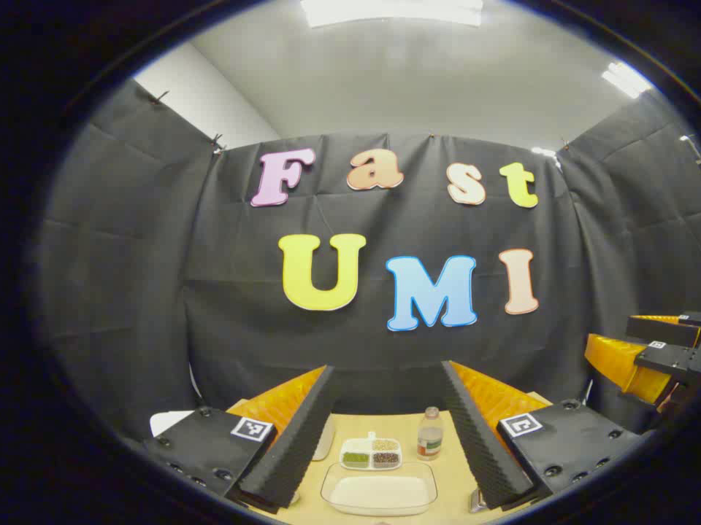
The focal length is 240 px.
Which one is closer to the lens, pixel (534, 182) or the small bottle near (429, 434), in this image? The small bottle near (429, 434) is closest.
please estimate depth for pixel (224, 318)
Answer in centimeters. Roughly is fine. Estimated at 93 cm.
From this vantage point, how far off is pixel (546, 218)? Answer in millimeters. 816 mm.
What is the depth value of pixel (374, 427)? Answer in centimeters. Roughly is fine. Looks like 63 cm.
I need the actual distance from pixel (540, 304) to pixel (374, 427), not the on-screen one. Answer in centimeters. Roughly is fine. ~92 cm
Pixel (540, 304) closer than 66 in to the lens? yes
